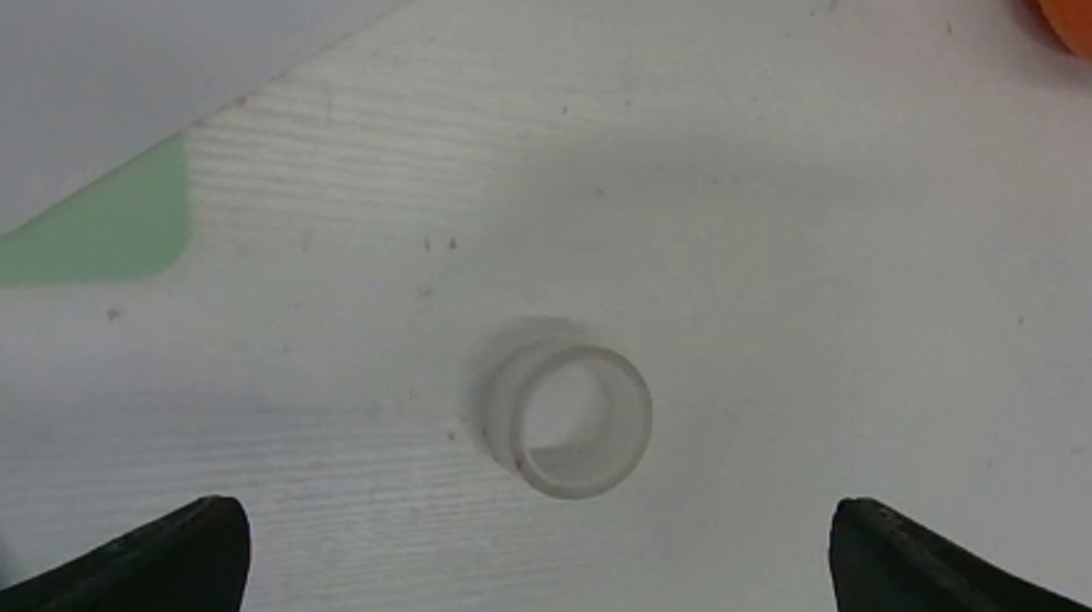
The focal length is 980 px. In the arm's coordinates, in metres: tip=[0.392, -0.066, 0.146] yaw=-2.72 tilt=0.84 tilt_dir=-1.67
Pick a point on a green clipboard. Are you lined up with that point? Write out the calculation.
Green clipboard: pixel (121, 228)
Going straight down, the gripper lands at: (301, 386)
Offset right in the image: about -0.044 m
Offset up in the image: about 0.045 m
Image right, in the arm's axes = (cos(yaw), sin(yaw)) = (cos(-2.72), sin(-2.72)) = (-0.912, -0.409)
Image up, in the arm's axes = (-sin(yaw), cos(yaw)) = (0.409, -0.912)
Move = offset right * image right + offset up * image up = -0.044 * (-0.912, -0.409) + 0.045 * (0.409, -0.912) = (0.059, -0.023) m
Goal = tip + move = (0.392, -0.066) + (0.059, -0.023) = (0.451, -0.089) m
Length of the move = sqrt(0.059^2 + (-0.023)^2) = 0.063 m
Lined up (within 0.02 m)? 0.063 >= 0.02, so no
